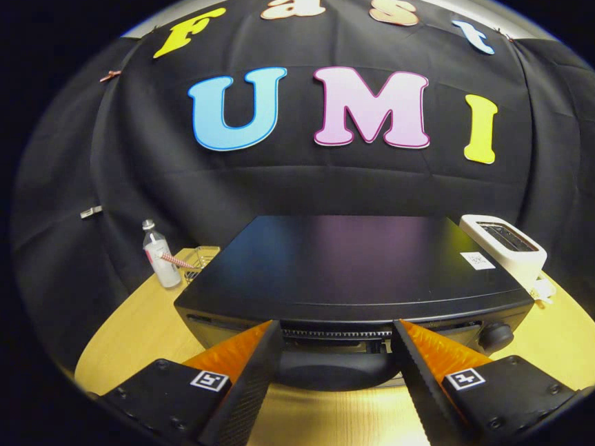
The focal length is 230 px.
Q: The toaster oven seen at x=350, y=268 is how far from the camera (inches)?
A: 8 inches.
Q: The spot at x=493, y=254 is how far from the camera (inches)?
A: 10 inches.
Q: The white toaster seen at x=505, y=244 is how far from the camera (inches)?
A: 10 inches.
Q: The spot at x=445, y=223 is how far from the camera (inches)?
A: 11 inches.
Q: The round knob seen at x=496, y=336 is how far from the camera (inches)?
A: 4 inches.
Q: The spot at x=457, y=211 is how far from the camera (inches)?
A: 25 inches.
